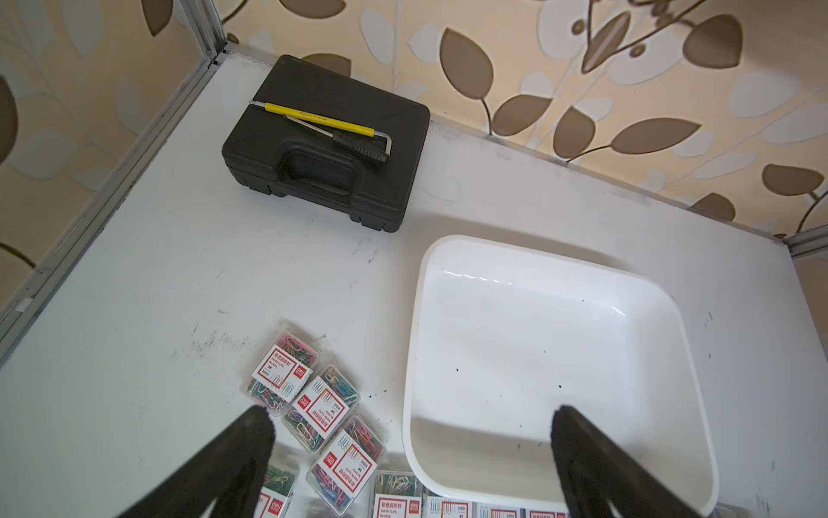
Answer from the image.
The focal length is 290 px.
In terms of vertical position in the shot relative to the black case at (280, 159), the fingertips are further down.
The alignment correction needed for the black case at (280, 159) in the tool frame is 6.4in left and 1.2in up.
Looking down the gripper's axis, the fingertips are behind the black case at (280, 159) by 12.0in.
